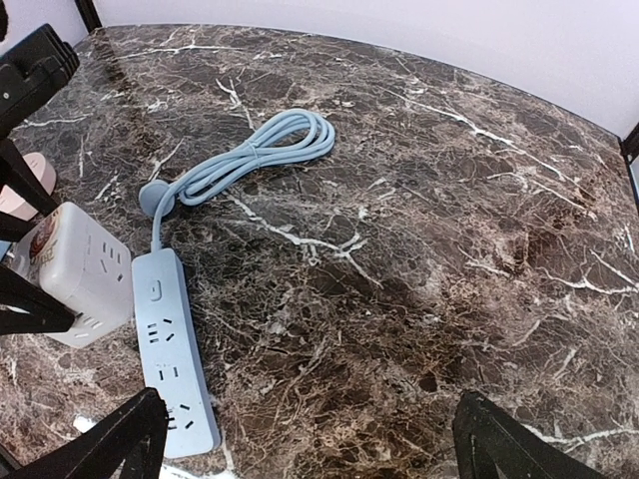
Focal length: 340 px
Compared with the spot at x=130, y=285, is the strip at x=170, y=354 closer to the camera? no
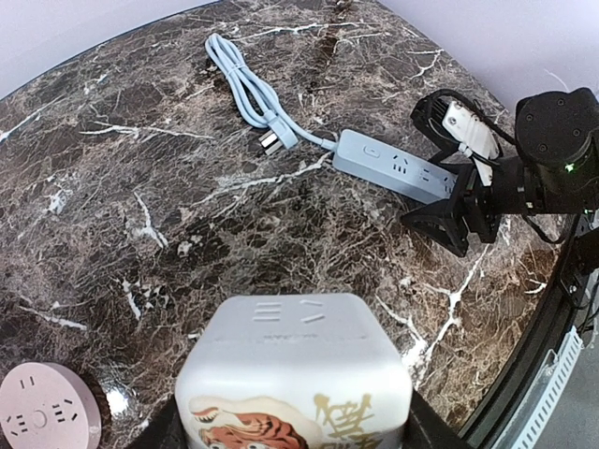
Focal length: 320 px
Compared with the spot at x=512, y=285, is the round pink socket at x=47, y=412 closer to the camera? yes
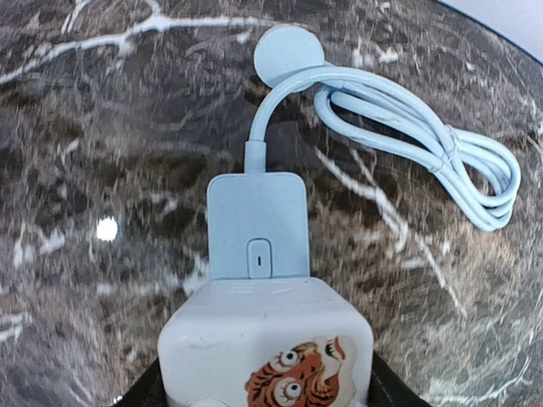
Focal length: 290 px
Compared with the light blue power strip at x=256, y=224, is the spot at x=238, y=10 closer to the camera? no
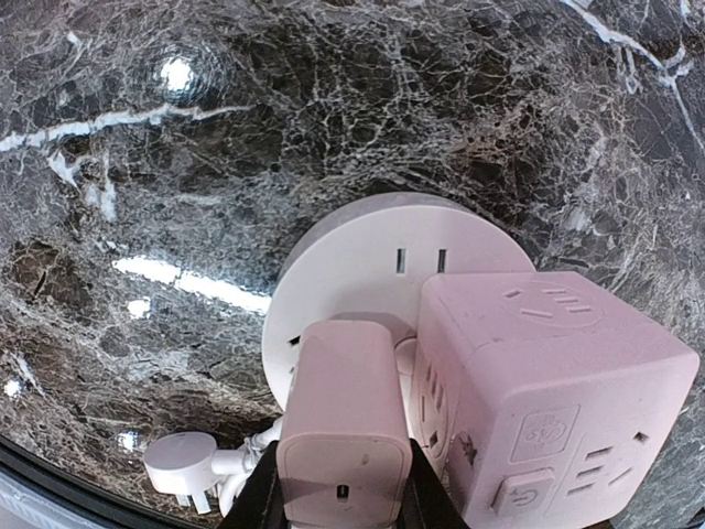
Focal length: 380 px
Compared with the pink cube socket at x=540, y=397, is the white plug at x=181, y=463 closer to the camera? no
